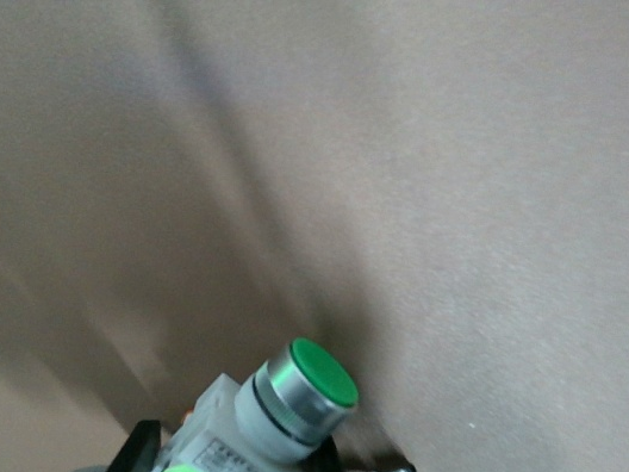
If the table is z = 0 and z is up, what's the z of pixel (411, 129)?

Pixel (411, 129) is 0.0 cm above the table.

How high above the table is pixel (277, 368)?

Measured up from the table, pixel (277, 368) is at 1.5 cm.

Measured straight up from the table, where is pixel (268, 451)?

Pixel (268, 451) is 2.2 cm above the table.

